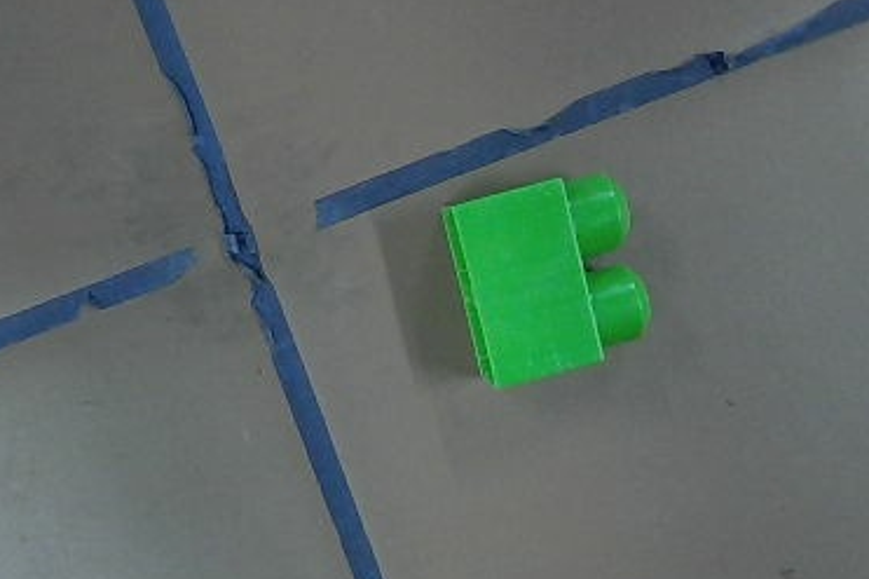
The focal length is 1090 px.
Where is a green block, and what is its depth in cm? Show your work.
Location: (546, 312)
Opposite edges: (529, 187), (574, 369)
Apparent size = sqrt((574 - 529)^2 + (369 - 187)^2) = 187 px
Physical size: about 6.1 cm
Depth = focal length * physical size / apparent size = 1090 * 6.1 / 187 = 35.6 cm
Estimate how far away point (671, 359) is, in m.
0.39
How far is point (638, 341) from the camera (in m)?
0.39
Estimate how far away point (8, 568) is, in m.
0.40
